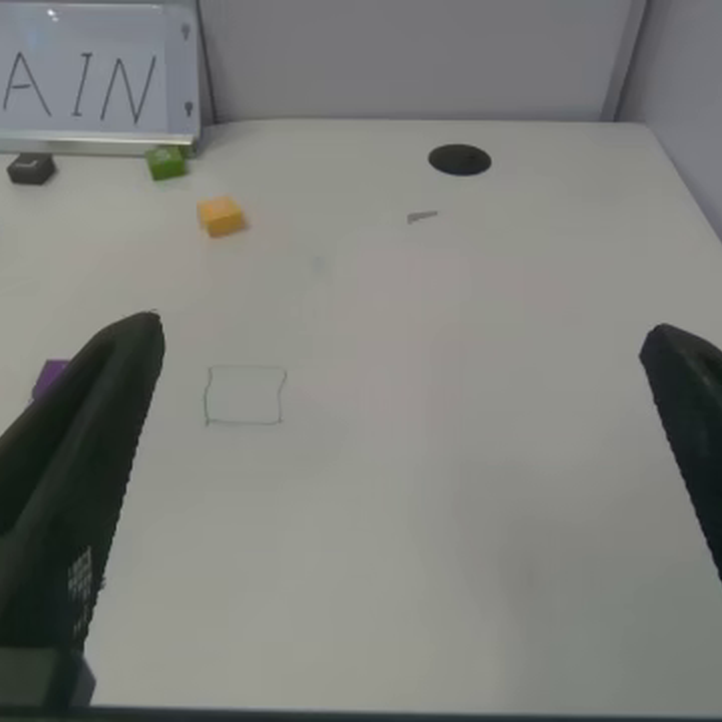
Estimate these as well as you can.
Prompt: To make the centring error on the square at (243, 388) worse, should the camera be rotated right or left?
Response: right

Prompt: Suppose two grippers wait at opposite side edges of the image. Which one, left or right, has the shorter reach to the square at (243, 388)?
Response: left

